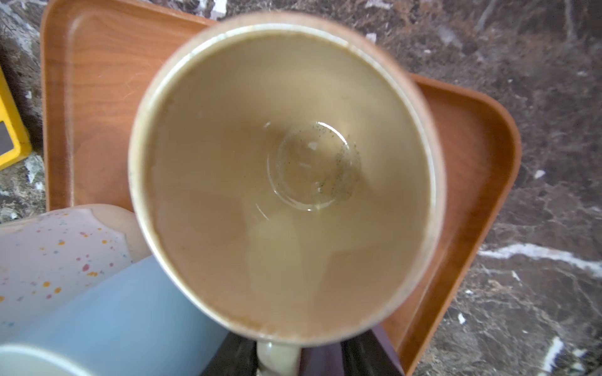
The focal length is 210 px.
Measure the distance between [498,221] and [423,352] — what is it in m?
0.096

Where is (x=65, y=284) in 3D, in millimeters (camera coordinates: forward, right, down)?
(107, -119, 46)

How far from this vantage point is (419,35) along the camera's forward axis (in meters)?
0.120

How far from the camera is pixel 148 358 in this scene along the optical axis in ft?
0.227

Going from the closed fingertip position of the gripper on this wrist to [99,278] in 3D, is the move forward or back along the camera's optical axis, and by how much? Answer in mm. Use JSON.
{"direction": "forward", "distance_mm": 27}

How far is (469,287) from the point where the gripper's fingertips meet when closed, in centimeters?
12.8

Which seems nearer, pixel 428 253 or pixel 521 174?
pixel 428 253

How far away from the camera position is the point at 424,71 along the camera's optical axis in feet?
0.403

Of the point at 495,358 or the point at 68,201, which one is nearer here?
the point at 495,358

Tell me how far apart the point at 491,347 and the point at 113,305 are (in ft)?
0.746

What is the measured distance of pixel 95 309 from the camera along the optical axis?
7.6cm

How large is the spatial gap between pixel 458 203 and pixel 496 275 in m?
0.056

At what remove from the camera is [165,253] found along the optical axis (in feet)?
0.216

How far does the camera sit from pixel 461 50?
0.386 ft

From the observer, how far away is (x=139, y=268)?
101mm

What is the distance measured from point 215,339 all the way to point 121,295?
0.041 metres

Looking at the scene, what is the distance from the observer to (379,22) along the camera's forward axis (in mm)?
121

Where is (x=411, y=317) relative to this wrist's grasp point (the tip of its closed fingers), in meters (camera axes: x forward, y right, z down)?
(0.056, 0.081, 0.036)

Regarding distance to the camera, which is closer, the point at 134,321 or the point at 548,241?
the point at 134,321

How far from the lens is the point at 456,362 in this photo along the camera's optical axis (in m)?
0.156

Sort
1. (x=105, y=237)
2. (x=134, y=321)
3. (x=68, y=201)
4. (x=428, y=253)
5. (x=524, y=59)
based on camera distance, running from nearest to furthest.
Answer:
(x=428, y=253) < (x=134, y=321) < (x=524, y=59) < (x=105, y=237) < (x=68, y=201)

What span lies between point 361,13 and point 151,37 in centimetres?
13.7

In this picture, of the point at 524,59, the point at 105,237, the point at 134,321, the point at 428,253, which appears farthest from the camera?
the point at 105,237

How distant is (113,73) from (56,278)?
129 millimetres

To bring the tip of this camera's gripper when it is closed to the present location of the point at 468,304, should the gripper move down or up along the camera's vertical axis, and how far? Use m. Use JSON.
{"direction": "down", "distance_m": 0.025}

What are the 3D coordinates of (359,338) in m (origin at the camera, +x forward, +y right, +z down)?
(0.068, 0.019, 0.045)

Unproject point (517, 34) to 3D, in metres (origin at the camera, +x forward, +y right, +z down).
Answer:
(0.112, 0.116, -0.077)
